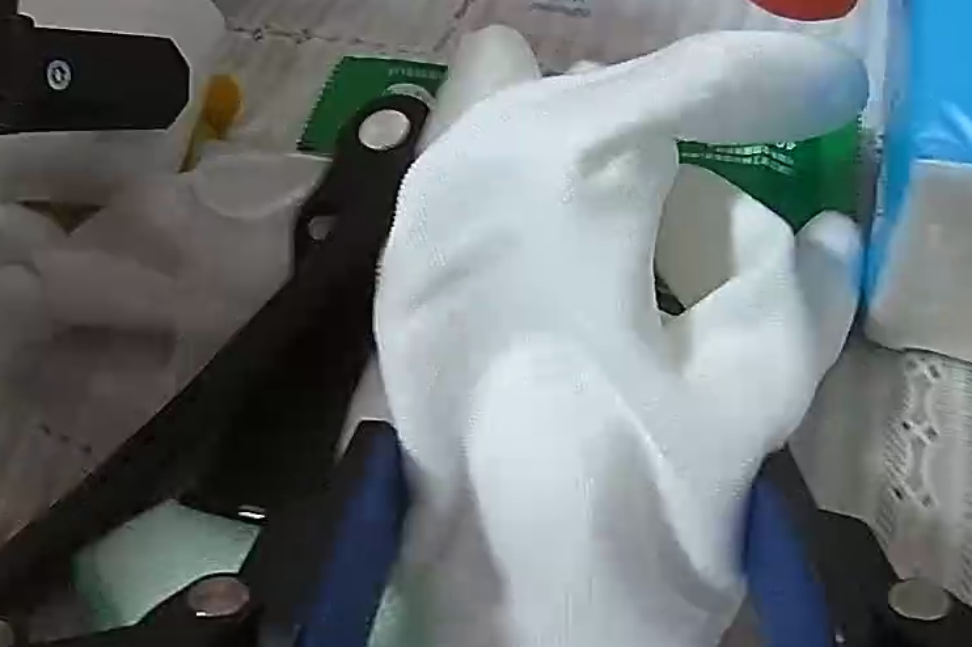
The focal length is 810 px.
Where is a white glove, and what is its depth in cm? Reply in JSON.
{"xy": [586, 436], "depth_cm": 10.9}
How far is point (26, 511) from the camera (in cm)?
13.5
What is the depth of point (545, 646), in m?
0.10
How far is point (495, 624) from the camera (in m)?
0.11
